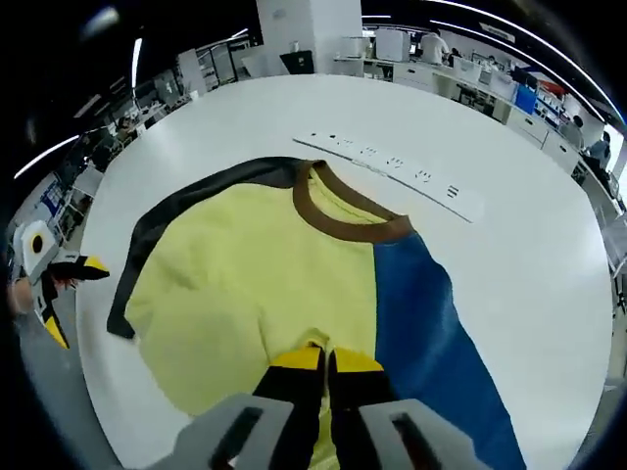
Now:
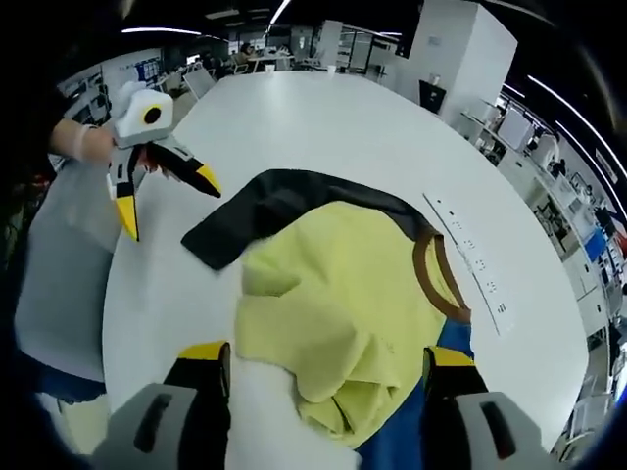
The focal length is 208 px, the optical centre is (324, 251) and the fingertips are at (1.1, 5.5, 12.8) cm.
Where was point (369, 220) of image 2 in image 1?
[231, 200]
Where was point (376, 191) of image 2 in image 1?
[235, 167]
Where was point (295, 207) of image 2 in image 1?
[157, 238]
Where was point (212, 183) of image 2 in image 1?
[97, 267]
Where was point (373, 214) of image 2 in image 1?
[232, 192]
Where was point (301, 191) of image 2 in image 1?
[165, 219]
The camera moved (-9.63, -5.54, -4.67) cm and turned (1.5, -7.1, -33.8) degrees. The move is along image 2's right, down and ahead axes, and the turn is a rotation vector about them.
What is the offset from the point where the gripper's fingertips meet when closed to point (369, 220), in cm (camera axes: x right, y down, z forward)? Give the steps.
Match in image 1: (231, 200)
Lens distortion: too large to triangulate
Estimated depth ~ 27.6 cm
Right of the camera ~ 6.2 cm
Down from the camera ~ -4.2 cm
From the fingertips = (right, down, depth) - fingertips = (6.2, -4.2, 27.6) - (1.1, 5.5, 12.8) = (5.1, -9.7, 14.8) cm
Between the fingers? no
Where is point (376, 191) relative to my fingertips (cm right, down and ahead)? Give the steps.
Match in image 1: (235, 167)
Lens distortion: too large to triangulate
Estimated depth ~ 31.0 cm
Right of the camera ~ 8.2 cm
Down from the camera ~ -9.5 cm
From the fingertips = (right, down, depth) - fingertips = (8.2, -9.5, 31.0) - (1.1, 5.5, 12.8) = (7.1, -15.0, 18.2) cm
Between the fingers? no
